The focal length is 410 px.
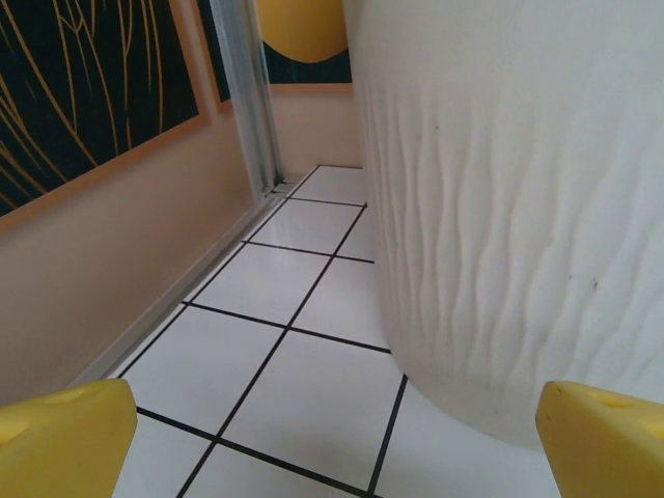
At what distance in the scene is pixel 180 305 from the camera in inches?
14.35

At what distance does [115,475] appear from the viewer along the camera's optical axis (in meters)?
0.086

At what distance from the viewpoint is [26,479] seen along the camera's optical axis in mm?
62

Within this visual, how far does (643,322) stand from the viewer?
0.155 meters

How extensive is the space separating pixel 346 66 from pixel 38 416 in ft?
1.636

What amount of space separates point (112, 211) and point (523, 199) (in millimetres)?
353

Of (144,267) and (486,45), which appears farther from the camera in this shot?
(144,267)

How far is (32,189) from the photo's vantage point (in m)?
0.311

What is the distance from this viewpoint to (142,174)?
0.402m

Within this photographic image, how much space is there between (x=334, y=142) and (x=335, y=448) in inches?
16.20

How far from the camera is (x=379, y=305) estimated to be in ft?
1.111

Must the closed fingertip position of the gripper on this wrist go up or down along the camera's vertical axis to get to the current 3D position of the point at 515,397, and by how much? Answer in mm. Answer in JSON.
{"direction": "down", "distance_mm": 43}

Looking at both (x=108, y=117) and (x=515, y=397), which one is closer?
(x=515, y=397)

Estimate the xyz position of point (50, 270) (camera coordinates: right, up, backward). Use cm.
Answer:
(-22.5, -1.5, -32.7)

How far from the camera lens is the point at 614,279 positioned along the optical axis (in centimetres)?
14.8

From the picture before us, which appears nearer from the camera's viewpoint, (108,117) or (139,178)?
(108,117)

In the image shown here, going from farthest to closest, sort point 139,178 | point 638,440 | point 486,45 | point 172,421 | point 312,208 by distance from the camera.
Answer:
point 312,208
point 139,178
point 172,421
point 486,45
point 638,440

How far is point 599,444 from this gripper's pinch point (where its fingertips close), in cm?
5.2

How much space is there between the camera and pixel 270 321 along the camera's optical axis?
0.336 meters

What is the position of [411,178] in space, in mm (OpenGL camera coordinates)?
(35, 31, -177)

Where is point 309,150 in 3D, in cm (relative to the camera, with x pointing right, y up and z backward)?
(-2.8, 14.0, -57.4)

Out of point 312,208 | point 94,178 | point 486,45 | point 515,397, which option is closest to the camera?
point 486,45

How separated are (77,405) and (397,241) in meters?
0.161

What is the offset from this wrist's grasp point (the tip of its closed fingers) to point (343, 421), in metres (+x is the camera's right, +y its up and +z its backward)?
(0.007, -0.072, -0.161)

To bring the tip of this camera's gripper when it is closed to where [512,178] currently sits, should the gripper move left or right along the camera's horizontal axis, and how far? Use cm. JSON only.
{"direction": "right", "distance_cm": 6.4}

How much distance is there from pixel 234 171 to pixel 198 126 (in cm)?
7.9

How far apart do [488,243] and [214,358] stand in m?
0.222
